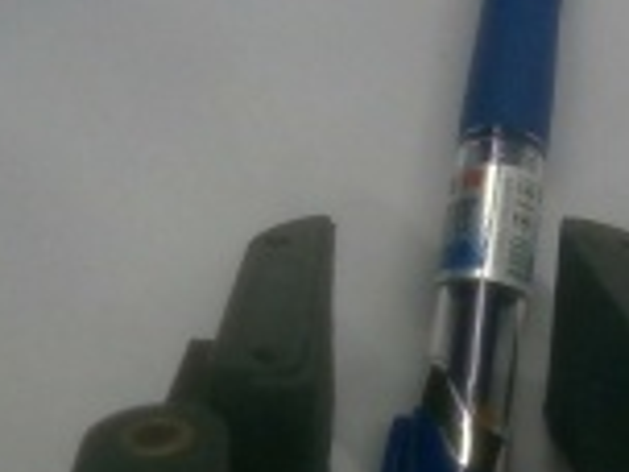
Out of point (217, 457) and point (35, 395), which one is the farther away?
Point (35, 395).
Let me know the depth of the blue ballpoint pen near (486, 271). (in centimetres) No need to be exact.
Around 10 cm.
Which one is more distant from the lens: point (14, 138) or point (399, 382)?
Point (14, 138).
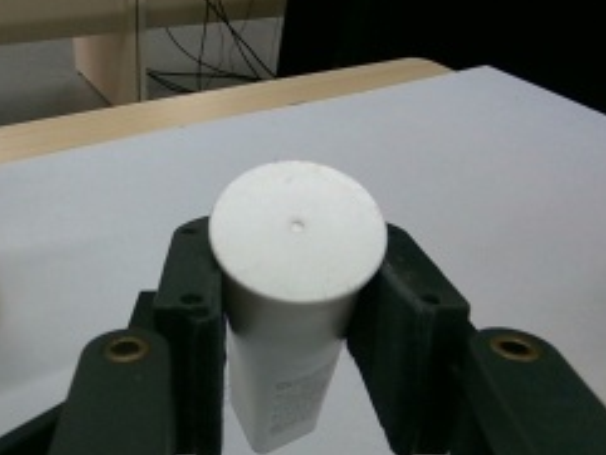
Out of point (421, 71) and the white plastic tube near (295, 287), which one is the farther away?
Point (421, 71).
Let me know the depth of point (365, 267). (in centimetres) No need to be exact.
Around 9 cm.
Which one is more distant from the lens: point (16, 164) or point (1, 363)?
Point (16, 164).
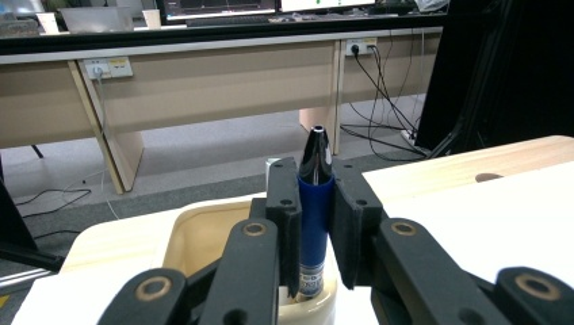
Out of point (558, 48) and point (287, 191), which one is the farther away?
Point (558, 48).
Let me know the depth of point (501, 119). (in centimetres) No need to be exact.
Around 122 cm.
Which one is more distant from the lens: the blue pen near (316, 203) or point (241, 156)?
Point (241, 156).
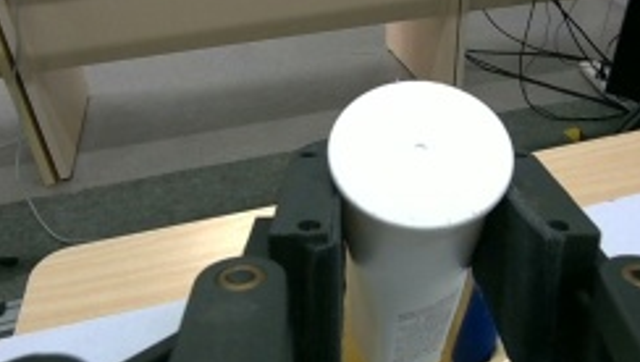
Out of point (137, 313) and the white tube near (410, 226), which one is the farther away?
Point (137, 313).
Let me know the depth of point (137, 108). (in centimetres) No need to be exact.
Around 202 cm.
Which one is more distant from the lens: point (507, 19) or point (179, 48)?
Point (507, 19).
